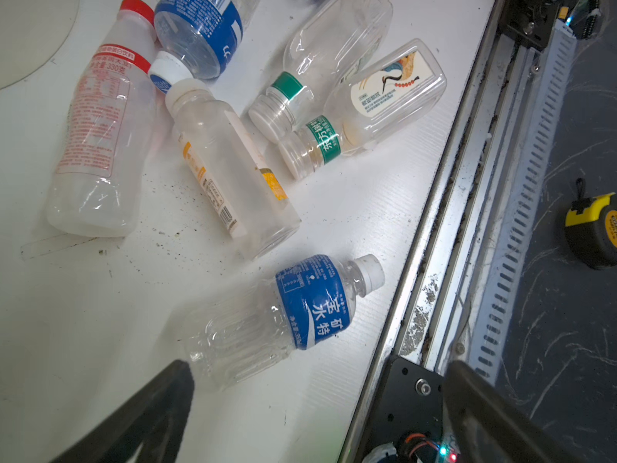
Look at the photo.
Query: What depth does the camera see point (392,111) at, in cm?
Result: 22.9 cm
Query: the camera and point (497,166) more than 70 cm apart? True or false?
Result: false
Query: What's the camera depth reading for point (126,207), in cm?
Result: 20.0 cm
